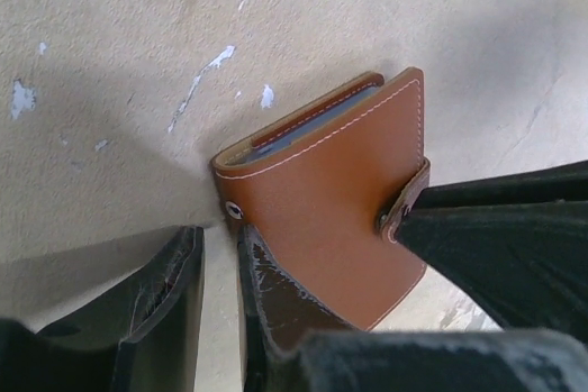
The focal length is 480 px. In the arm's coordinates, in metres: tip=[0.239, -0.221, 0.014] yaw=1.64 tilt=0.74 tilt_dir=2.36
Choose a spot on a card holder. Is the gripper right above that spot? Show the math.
Card holder: pixel (325, 194)
Where the gripper would land: (205, 225)
Gap right in the image ≈ 0.038 m
Gap up in the image ≈ 0.006 m
Image right, in the arm's axes = (cos(yaw), sin(yaw)) = (cos(1.64), sin(1.64)) = (-0.069, 0.998)
Image up, in the arm's axes = (-sin(yaw), cos(yaw)) = (-0.998, -0.069)
Move = gap right * image right + gap up * image up = 0.038 * (-0.069, 0.998) + 0.006 * (-0.998, -0.069) = (-0.009, 0.038) m
New position = tip + move = (0.239, -0.221) + (-0.009, 0.038) = (0.230, -0.183) m
Length of the move = sqrt((-0.009)^2 + 0.038^2) = 0.039 m
Lined up (within 0.02 m)? 0.039 >= 0.02, so no
